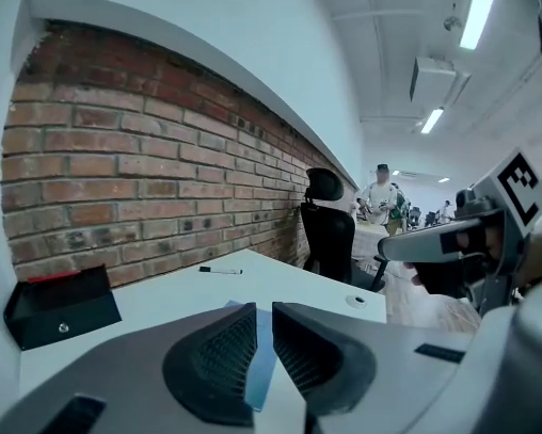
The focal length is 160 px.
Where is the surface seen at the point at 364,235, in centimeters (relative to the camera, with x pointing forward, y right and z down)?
(159.9, 100.4, 18.8)

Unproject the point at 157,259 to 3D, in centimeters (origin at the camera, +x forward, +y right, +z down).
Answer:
(41.9, -34.7, 12.8)

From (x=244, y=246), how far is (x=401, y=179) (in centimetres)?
534.4

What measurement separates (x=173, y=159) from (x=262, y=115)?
50.6 cm

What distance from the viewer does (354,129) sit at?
7.858 feet

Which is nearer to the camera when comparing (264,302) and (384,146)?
(264,302)

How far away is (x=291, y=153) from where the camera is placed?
101.0cm

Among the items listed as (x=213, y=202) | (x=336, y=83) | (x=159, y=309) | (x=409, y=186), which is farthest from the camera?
(x=409, y=186)

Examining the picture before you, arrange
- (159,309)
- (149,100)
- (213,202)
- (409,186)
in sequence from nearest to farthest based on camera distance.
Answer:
(159,309) → (149,100) → (213,202) → (409,186)

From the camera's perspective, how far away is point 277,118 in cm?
83.0

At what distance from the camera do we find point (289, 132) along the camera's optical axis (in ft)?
3.126

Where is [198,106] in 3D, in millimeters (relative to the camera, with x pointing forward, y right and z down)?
(454, -236, -374)

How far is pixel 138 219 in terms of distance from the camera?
14.31 inches

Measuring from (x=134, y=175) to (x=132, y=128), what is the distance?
126 millimetres

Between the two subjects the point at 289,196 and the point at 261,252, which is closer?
the point at 261,252

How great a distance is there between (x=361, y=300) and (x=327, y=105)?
4.217ft

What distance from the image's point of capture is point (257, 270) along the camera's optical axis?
559 mm

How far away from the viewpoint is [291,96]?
64.2 cm

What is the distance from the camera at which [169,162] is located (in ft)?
1.370

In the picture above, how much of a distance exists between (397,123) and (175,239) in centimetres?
444.1

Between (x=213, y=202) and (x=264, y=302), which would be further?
(x=213, y=202)

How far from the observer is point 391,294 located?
5.302 ft

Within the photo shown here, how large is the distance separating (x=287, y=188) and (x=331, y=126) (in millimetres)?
718
